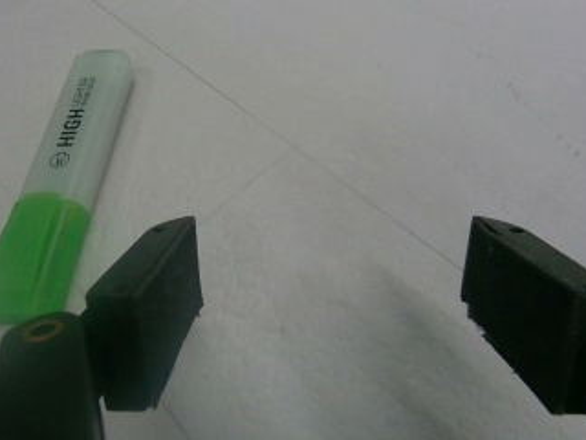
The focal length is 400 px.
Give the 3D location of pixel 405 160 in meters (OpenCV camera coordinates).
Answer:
(0.044, -0.023, 0.154)

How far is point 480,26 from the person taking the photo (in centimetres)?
19.2

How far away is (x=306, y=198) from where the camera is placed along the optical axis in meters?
0.15

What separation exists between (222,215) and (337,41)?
0.11m

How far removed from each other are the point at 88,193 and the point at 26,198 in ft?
0.06

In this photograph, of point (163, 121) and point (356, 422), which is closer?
point (356, 422)

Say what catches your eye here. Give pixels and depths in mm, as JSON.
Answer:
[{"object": "highlighter", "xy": [59, 173], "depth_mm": 141}]

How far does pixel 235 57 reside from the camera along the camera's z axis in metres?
0.19

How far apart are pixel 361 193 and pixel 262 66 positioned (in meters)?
0.08

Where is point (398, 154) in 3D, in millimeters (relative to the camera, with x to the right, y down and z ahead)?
(41, -25, 155)

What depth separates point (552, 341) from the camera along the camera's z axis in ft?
0.23

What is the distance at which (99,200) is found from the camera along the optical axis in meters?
0.15

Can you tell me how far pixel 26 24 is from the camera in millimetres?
212

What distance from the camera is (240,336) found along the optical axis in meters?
0.12

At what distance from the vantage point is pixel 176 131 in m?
0.17

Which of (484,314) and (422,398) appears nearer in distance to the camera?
(484,314)

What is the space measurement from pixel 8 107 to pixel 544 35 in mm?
252

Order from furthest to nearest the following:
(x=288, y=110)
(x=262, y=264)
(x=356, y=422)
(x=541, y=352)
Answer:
(x=288, y=110)
(x=262, y=264)
(x=356, y=422)
(x=541, y=352)
